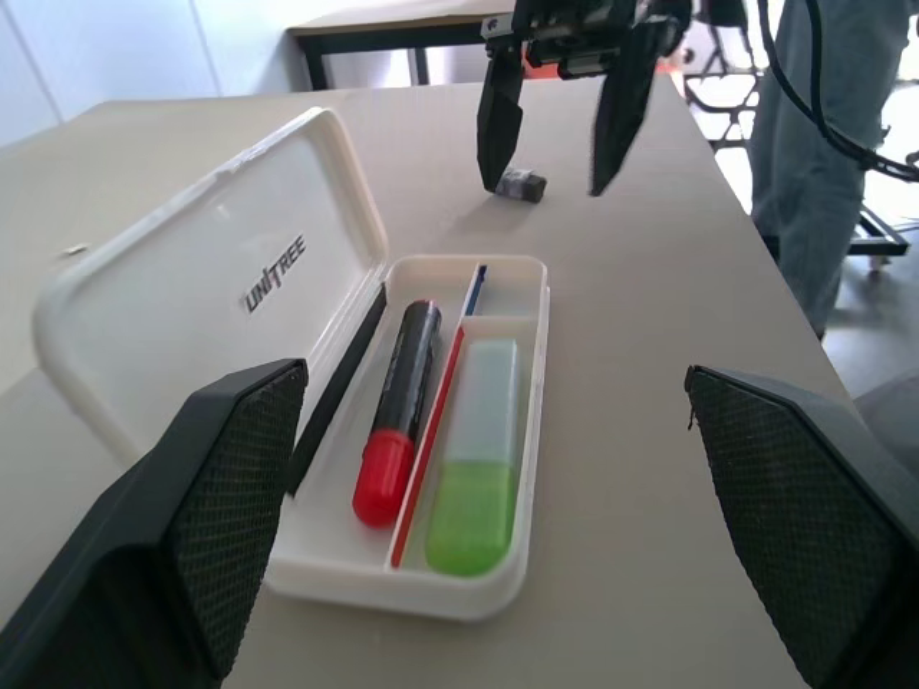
the case at pixel (263, 266) to the red marker at pixel (381, 487) straight line ... 0.093 m.
the red marker at pixel (381, 487) grasp width ... 0.015 m.
